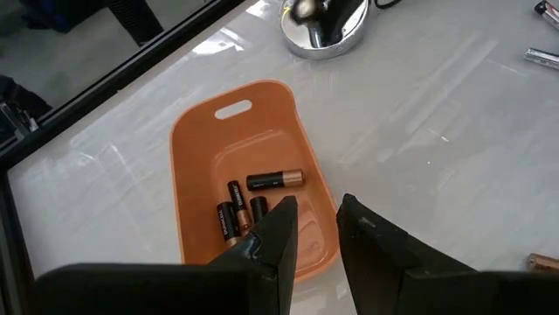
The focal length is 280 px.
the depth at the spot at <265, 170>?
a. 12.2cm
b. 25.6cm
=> b
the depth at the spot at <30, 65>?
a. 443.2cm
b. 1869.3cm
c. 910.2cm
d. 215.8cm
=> d
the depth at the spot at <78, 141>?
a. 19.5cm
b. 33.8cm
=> b
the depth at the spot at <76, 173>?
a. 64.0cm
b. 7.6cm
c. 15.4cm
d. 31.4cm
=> d
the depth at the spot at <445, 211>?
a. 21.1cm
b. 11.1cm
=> a
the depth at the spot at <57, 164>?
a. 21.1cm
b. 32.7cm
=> b
